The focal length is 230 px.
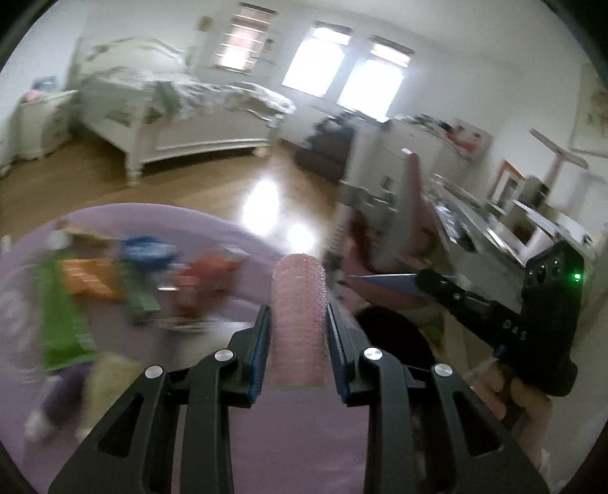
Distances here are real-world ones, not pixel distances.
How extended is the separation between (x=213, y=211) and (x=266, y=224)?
1.166ft

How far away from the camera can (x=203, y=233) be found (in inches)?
13.14

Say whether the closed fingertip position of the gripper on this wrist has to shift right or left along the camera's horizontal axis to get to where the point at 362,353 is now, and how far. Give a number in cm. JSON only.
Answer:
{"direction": "right", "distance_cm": 2.3}

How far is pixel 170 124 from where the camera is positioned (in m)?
1.212

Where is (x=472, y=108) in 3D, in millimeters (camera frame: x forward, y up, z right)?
(1750, 1707, 2038)

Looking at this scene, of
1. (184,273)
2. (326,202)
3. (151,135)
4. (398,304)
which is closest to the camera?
(184,273)

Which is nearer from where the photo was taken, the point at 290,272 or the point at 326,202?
the point at 290,272

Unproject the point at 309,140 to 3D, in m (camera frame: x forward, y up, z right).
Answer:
(2.705, 1.431, 0.129)

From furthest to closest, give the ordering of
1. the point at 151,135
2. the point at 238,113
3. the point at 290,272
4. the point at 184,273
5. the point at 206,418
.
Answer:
the point at 238,113 > the point at 151,135 > the point at 184,273 > the point at 290,272 > the point at 206,418

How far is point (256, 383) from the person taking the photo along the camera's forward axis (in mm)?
71

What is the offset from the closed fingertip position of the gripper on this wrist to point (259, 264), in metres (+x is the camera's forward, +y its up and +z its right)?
(0.203, 0.020, -0.056)

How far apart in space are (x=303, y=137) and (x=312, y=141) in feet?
2.485

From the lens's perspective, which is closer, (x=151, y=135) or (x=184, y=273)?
(x=184, y=273)

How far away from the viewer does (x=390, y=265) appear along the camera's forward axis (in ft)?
2.258

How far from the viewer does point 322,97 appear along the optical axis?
2956mm

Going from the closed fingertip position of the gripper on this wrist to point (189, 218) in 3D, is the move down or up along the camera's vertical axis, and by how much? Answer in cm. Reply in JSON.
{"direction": "up", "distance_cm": 9.2}

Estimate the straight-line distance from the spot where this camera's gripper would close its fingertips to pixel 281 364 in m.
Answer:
0.038

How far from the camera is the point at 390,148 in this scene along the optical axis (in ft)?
7.499

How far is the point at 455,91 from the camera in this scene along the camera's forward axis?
1841mm

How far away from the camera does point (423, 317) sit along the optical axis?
0.604 m

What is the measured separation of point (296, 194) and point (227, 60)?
3043mm

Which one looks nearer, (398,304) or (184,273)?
(184,273)

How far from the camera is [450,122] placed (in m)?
2.037

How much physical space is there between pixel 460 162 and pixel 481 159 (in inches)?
11.42

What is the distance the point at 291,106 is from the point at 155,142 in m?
1.793

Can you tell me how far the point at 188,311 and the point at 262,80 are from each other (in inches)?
163.65

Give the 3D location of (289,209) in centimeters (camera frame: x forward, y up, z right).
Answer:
(180.0, 34.5, -7.4)
